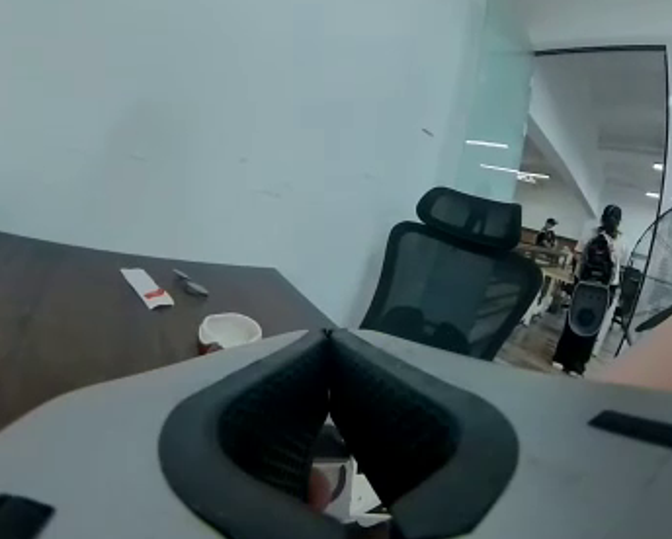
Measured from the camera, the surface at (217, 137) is 749 millimeters away.
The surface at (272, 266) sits 1028 millimeters from the camera.
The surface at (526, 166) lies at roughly 3879 millimeters from the camera.
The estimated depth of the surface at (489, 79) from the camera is 1302 millimeters.
